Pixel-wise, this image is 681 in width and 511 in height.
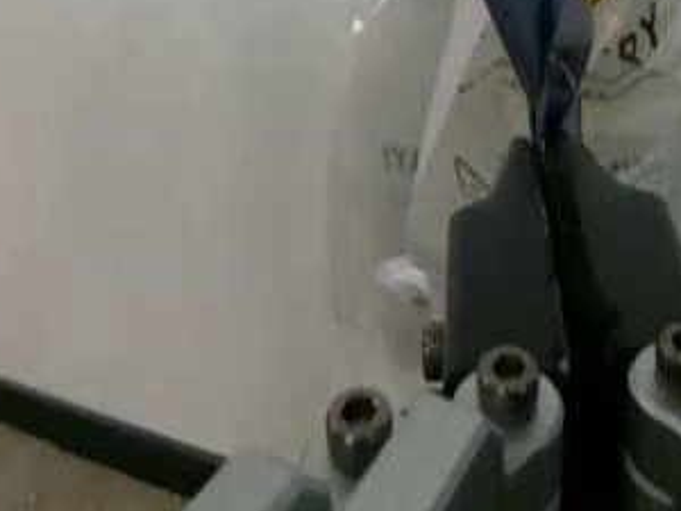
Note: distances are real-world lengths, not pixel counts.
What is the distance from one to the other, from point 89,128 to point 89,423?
278mm

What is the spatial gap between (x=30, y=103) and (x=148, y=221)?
0.616 feet

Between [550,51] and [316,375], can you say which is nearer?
[550,51]

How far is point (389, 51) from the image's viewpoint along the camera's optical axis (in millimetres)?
556

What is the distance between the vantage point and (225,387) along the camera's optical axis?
0.812 m

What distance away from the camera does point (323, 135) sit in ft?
2.190

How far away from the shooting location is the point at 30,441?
3.338 ft

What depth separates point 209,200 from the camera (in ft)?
2.507

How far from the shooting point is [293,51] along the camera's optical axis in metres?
0.665

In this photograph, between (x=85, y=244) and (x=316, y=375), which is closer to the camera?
(x=316, y=375)

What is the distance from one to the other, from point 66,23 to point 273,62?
271 mm

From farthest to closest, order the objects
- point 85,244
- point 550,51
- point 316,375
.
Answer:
point 85,244, point 316,375, point 550,51

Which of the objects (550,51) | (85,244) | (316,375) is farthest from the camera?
(85,244)

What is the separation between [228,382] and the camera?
80.9 centimetres

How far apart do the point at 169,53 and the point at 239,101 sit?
0.091 metres

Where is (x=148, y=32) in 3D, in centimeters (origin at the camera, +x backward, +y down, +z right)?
(-76.1, -16.6, -18.7)

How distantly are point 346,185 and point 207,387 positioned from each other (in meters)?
0.306

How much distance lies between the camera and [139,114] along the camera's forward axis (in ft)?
2.599

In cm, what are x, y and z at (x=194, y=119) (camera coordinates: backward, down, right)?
(-75.2, -10.1, -14.0)

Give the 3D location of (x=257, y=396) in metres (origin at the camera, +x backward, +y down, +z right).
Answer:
(-0.788, 0.107, -0.080)

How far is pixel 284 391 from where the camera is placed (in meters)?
0.766

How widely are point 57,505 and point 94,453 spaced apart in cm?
6.5
